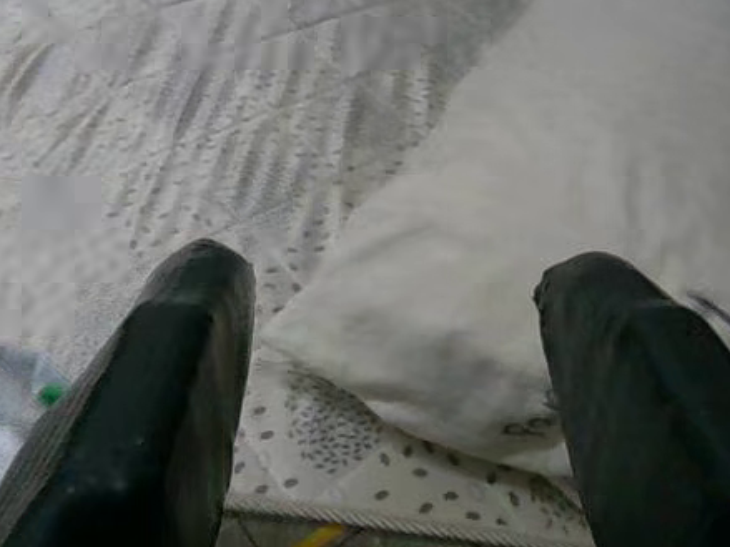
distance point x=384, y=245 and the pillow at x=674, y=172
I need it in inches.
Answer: The distance is about 7.0 in.
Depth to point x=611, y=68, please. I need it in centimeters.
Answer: I'd say 46.7 cm.
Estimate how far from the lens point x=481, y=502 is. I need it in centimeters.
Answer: Roughly 43.9 cm from the viewpoint.
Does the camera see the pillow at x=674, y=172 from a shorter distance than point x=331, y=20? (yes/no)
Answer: yes
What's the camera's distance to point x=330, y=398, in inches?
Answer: 18.3 in from the camera.
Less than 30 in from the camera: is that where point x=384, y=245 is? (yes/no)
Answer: yes
